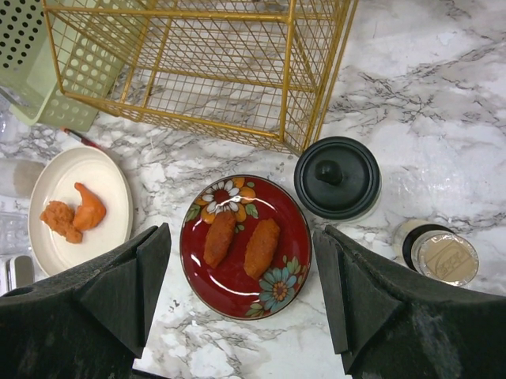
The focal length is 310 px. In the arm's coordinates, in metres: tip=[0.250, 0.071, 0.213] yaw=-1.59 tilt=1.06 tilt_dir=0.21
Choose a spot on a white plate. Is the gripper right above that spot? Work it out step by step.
White plate: at (88, 166)
Spot straight below the gripper: (320, 233)
Error right in the picture ≈ -0.339 m
Error up in the picture ≈ 0.105 m
Picture right, in the arm's axes = (cos(yaw), sin(yaw)) = (cos(-1.59), sin(-1.59)) = (-0.019, -1.000)
Picture up, in the arm's axes = (-sin(yaw), cos(yaw)) = (1.000, -0.019)
Move = error right × picture right + error up × picture up = -0.339 × (-0.019, -1.000) + 0.105 × (1.000, -0.019) = (0.111, 0.337) m
New position = tip + move = (0.250, 0.071) + (0.111, 0.337) = (0.361, 0.408) m
Distance to move = √(0.111² + 0.337²) = 0.355 m
Lined up (within 0.02 m)? 0.355 ≥ 0.02, so no
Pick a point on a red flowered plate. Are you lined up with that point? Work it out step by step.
Red flowered plate: at (238, 296)
Spot straight below the gripper: (320, 233)
Error right in the picture ≈ -0.094 m
Error up in the picture ≈ -0.070 m
Picture right, in the arm's axes = (cos(yaw), sin(yaw)) = (cos(-1.59), sin(-1.59)) = (-0.019, -1.000)
Picture up, in the arm's axes = (-sin(yaw), cos(yaw)) = (1.000, -0.019)
Move = error right × picture right + error up × picture up = -0.094 × (-0.019, -1.000) + (-0.070) × (1.000, -0.019) = (-0.068, 0.095) m
New position = tip + move = (0.250, 0.071) + (-0.068, 0.095) = (0.182, 0.166) m
Distance to move = √((-0.068)² + 0.095²) = 0.117 m
Lined up (within 0.02 m)? 0.117 ≥ 0.02, so no
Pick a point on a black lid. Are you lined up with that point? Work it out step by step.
Black lid: at (337, 175)
Spot straight below the gripper: (320, 233)
Error right in the picture ≈ 0.037 m
Error up in the picture ≈ 0.035 m
Picture right, in the arm's axes = (cos(yaw), sin(yaw)) = (cos(-1.59), sin(-1.59)) = (-0.019, -1.000)
Picture up, in the arm's axes = (-sin(yaw), cos(yaw)) = (1.000, -0.019)
Move = error right × picture right + error up × picture up = 0.037 × (-0.019, -1.000) + 0.035 × (1.000, -0.019) = (0.034, -0.038) m
New position = tip + move = (0.250, 0.071) + (0.034, -0.038) = (0.284, 0.033) m
Distance to move = √(0.034² + (-0.038)²) = 0.051 m
Lined up (within 0.02 m)? 0.051 ≥ 0.02, so no
